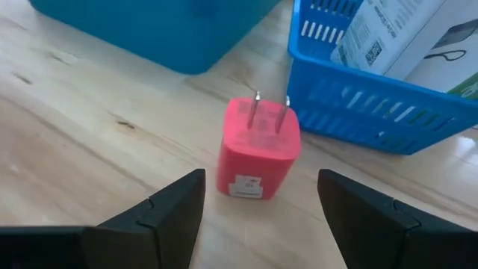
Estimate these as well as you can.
Question: gripper aperture needed for the red plug adapter at pixel 257,148?
Answer: A gripper closing on the red plug adapter at pixel 257,148 needs an opening of about 1.3 inches.

Question: What is the real-world size of the red plug adapter at pixel 257,148 at its longest?
Answer: End to end, the red plug adapter at pixel 257,148 spans about 1.9 inches.

